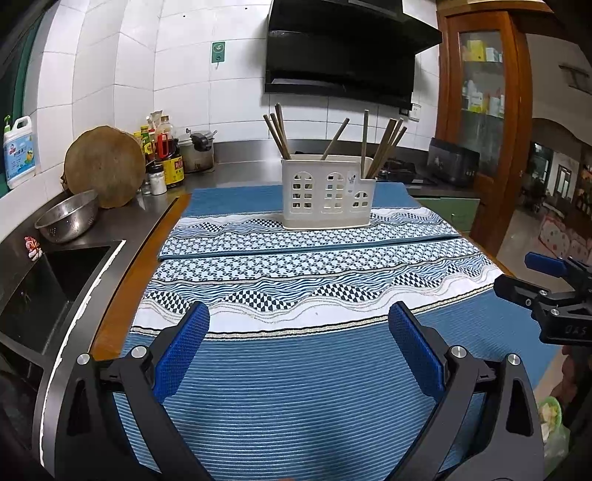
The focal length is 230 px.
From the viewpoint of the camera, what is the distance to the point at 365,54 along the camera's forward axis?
0.92 m

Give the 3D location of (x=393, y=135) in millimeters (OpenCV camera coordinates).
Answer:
(176, -194, 367)

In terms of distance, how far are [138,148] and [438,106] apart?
178.8 cm

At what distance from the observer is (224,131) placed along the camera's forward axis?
109.5cm

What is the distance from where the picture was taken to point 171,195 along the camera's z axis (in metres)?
0.72

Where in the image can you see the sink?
[56,281]

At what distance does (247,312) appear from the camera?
0.28 meters

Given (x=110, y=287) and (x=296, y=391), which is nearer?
(x=296, y=391)

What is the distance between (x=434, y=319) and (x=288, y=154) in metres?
0.36

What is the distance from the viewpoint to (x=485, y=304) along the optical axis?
27.7cm

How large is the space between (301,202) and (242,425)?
382mm

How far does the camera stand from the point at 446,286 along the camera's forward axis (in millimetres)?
322

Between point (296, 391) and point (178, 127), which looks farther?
point (178, 127)

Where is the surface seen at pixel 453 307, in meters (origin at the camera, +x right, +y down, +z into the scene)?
(0.239, 0.105, 0.282)

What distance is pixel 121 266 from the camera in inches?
14.26

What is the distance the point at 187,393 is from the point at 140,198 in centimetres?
77.5

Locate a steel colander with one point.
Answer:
[69,216]

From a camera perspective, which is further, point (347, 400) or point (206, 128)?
point (206, 128)

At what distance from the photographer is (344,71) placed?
0.97 meters

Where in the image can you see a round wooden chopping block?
(104, 166)

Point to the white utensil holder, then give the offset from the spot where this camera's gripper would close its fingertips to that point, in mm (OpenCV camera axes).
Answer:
(328, 192), offset (58, -127, 304)
